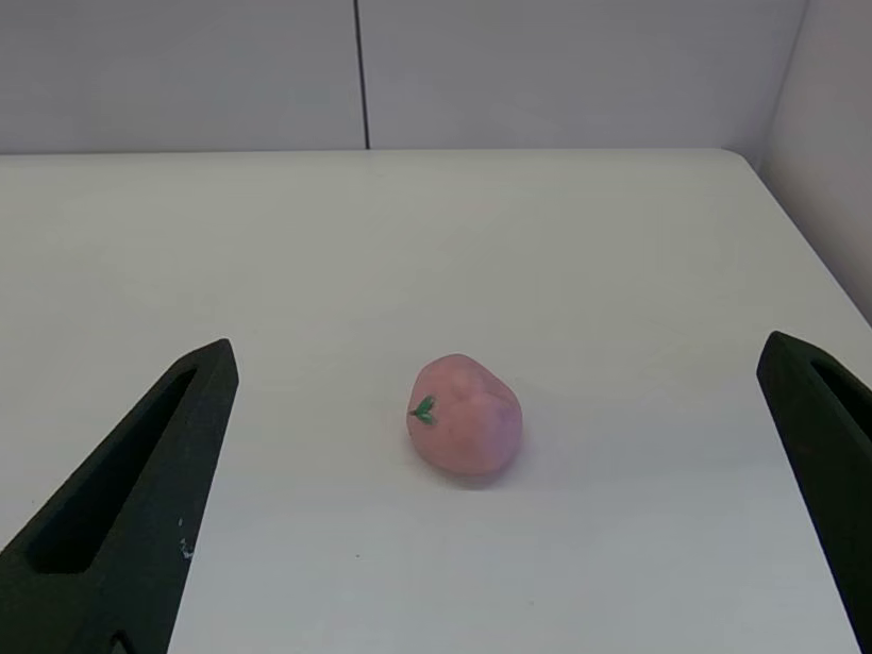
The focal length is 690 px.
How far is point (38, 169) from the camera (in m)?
0.664
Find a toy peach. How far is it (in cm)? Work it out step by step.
Pixel: (462, 418)
Opposite edges: (411, 391), (519, 445)
Apparent size = sqrt((519 - 411)^2 + (445 - 391)^2) = 121 px
True size: about 5.7 cm
Depth = focal length * true size / apparent size = 690 * 5.7 / 121 = 32.5 cm
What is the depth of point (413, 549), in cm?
30.6
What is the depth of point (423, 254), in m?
0.510
